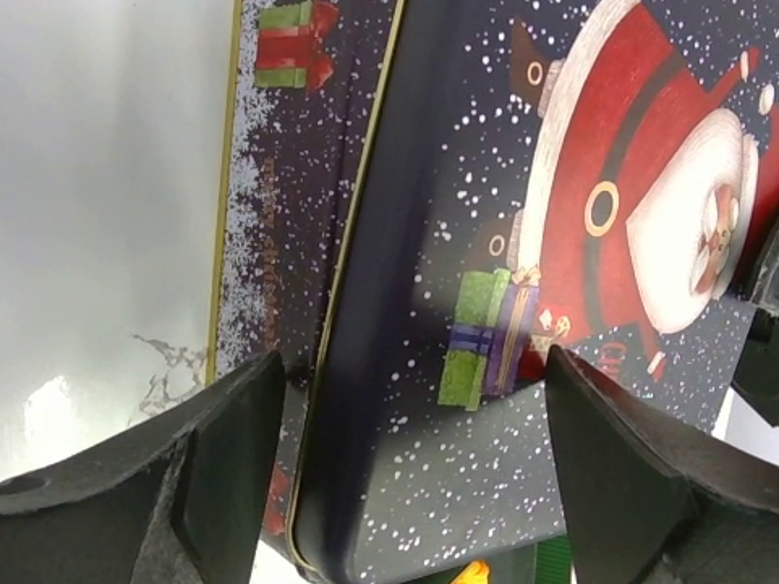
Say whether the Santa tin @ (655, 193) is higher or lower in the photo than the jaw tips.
The Santa tin @ (655, 193) is higher in the photo.

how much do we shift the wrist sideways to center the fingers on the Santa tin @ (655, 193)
From here, 2.5 inches right.

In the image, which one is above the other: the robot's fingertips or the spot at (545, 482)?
The robot's fingertips appear above the spot at (545, 482) in the image.

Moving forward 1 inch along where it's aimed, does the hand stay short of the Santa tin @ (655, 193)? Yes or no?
yes

